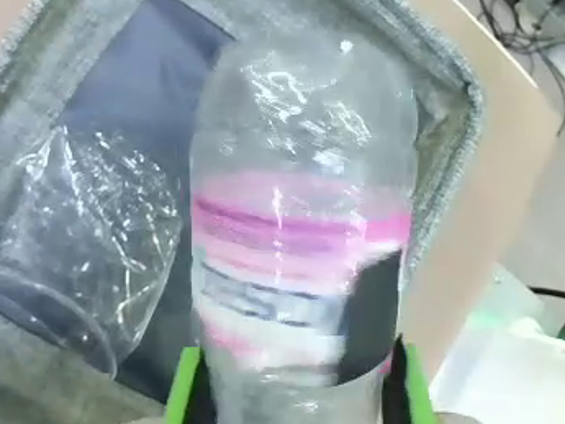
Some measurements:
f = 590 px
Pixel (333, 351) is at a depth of 111 millimetres.
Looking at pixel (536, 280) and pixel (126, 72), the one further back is pixel (536, 280).
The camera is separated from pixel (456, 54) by 311 millimetres.
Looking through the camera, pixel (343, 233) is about 103 millimetres away.
